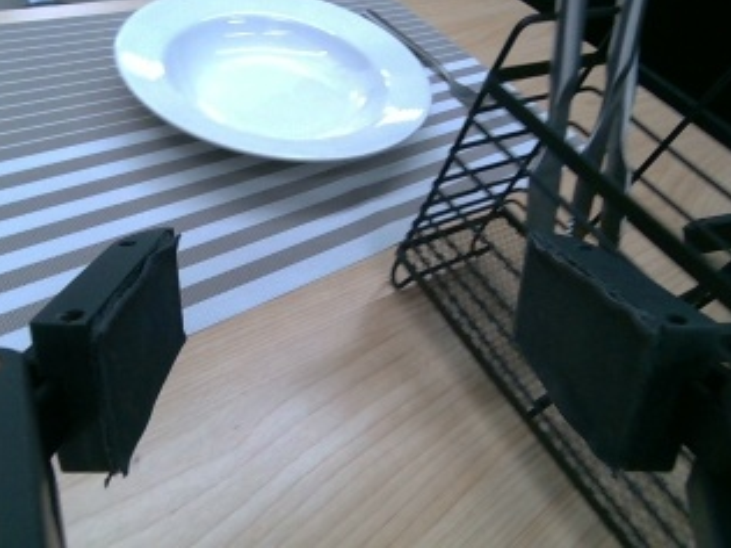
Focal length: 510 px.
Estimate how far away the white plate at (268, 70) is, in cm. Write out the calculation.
True span ~ 20.3 cm
Opposite edges: (121, 75), (423, 75)
Span in the image = 423 - 121 = 302 px
Distance from the camera = focal length * true span / span in the image = 510 * 20.3 / 302 = 34.3 cm
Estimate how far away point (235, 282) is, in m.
0.26
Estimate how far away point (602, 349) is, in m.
0.08
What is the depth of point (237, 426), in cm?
21.3
